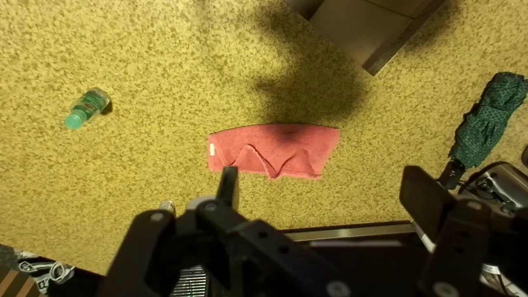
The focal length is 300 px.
Quick question, how long is the pink towel at (277, 151), in millimeters? 260
Before I do anything, I need to know how wide the pink towel at (277, 151) is. Measure in millimeters. 123
Edge to edge, how wide is the green-capped bottle at (92, 102), in millimeters? 44
Please compare the pink towel at (277, 151) and the green-capped bottle at (92, 102) and say which is nearer to the camera. green-capped bottle
